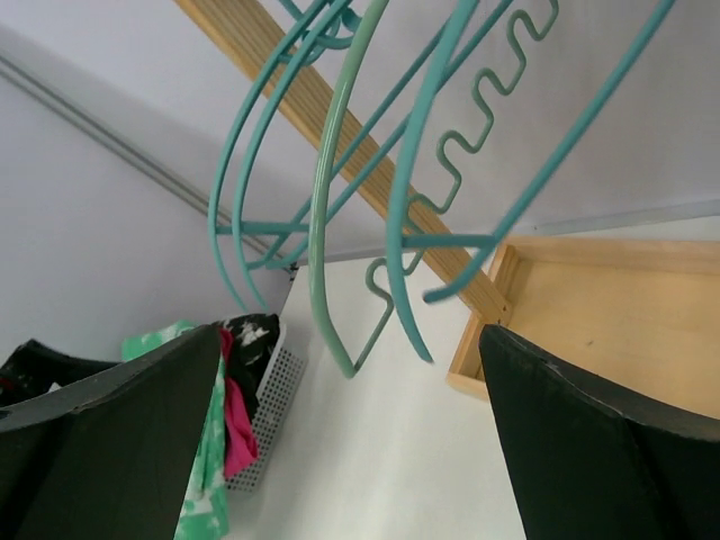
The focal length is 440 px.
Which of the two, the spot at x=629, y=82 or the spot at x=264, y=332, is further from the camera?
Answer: The spot at x=264, y=332.
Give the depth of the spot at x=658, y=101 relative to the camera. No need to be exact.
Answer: 18 inches.
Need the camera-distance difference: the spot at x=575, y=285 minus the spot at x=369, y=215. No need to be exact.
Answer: -9 inches.
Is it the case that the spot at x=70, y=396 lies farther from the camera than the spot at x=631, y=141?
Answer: No.
